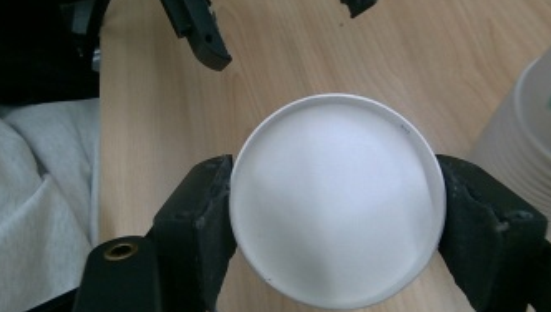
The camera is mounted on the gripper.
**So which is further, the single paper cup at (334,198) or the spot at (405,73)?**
spot at (405,73)

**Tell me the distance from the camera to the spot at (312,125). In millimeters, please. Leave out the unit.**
88

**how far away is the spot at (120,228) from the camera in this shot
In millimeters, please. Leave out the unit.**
277

